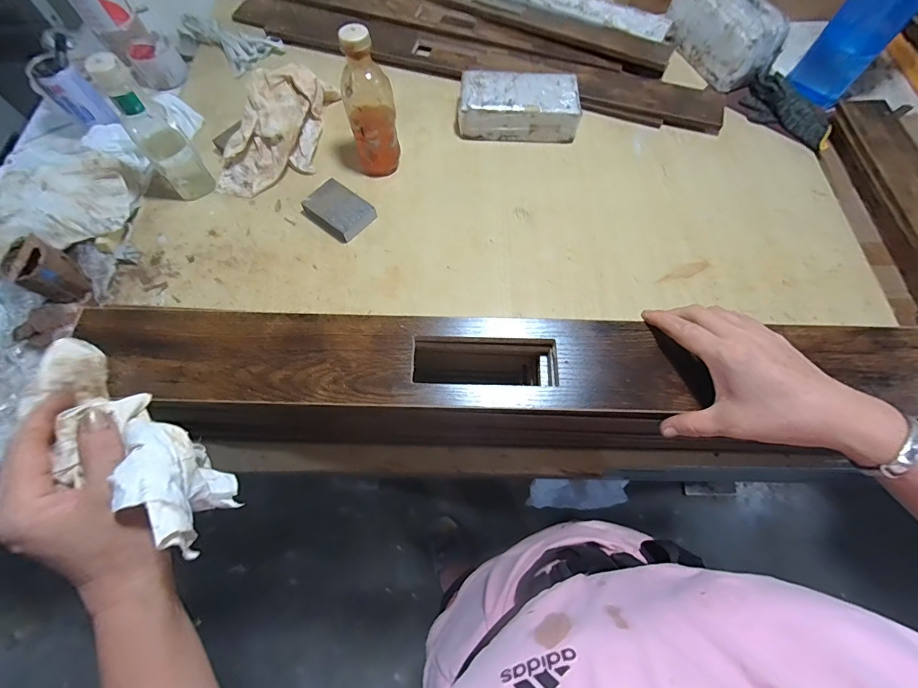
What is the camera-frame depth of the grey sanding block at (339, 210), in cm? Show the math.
Edges: (313, 191), (364, 229)
Physical size across the line of sight ≈ 10.2 cm
Size in pixels = sqrt((364 - 313)^2 + (229 - 191)^2) = 64 px
Focal length ≈ 400 px
Depth = focal length * physical size / size in pixels = 400 * 10.2 / 64 = 63.7 cm
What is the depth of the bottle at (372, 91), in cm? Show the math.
Edges: (354, 22), (381, 176)
Physical size across the line of sight ≈ 23.3 cm
Size in pixels = sqrt((381 - 354)^2 + (176 - 22)^2) = 156 px
Depth = focal length * physical size / size in pixels = 400 * 23.3 / 156 = 59.7 cm
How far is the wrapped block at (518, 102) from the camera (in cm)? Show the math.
Edges: (456, 104), (581, 109)
Physical size across the line of sight ≈ 22.1 cm
Size in pixels = sqrt((581 - 456)^2 + (109 - 104)^2) = 125 px
Depth = focal length * physical size / size in pixels = 400 * 22.1 / 125 = 70.7 cm
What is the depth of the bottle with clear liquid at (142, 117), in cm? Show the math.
Edges: (101, 52), (192, 200)
Physical size across the line of sight ≈ 25.2 cm
Size in pixels = sqrt((192 - 101)^2 + (200 - 52)^2) = 174 px
Depth = focal length * physical size / size in pixels = 400 * 25.2 / 174 = 57.9 cm
